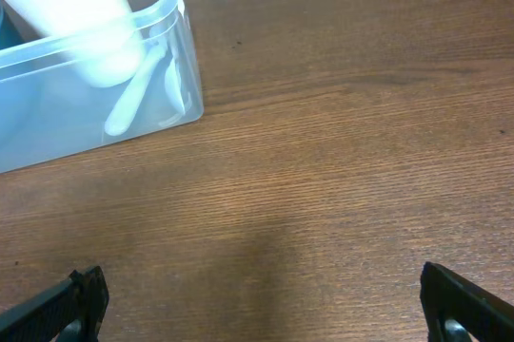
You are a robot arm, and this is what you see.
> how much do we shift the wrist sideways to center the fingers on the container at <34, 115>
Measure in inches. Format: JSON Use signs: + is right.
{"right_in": -6}
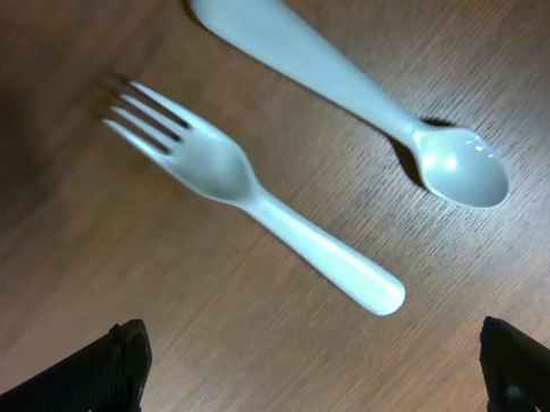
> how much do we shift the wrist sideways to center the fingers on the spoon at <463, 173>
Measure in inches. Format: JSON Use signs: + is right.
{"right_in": 3}
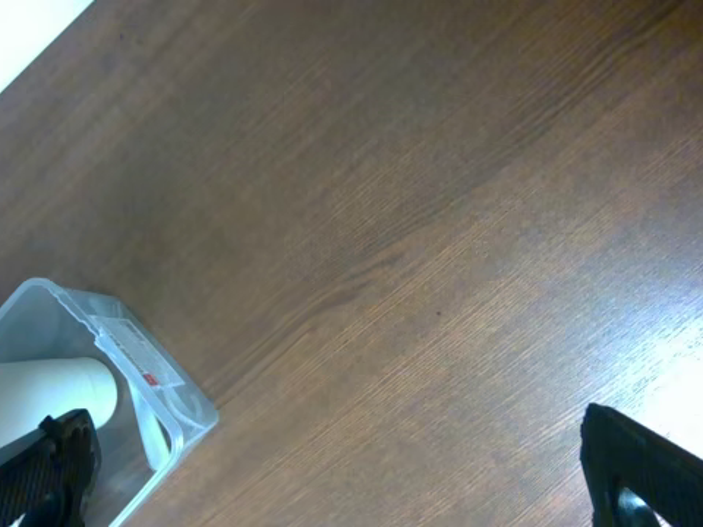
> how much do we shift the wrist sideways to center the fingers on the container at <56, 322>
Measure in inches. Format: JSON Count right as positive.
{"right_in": -10}
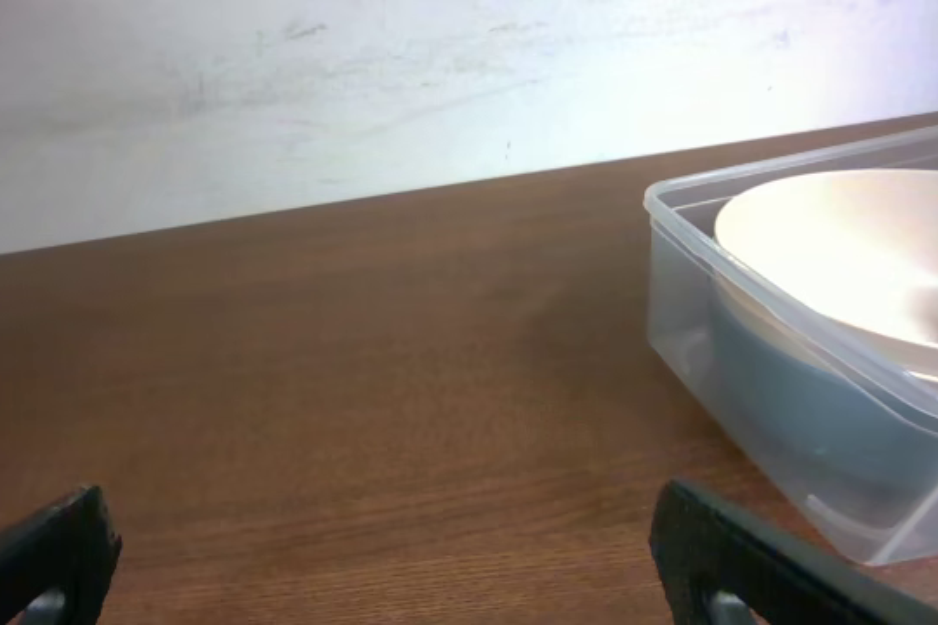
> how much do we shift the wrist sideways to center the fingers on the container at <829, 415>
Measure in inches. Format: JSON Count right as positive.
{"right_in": 7}
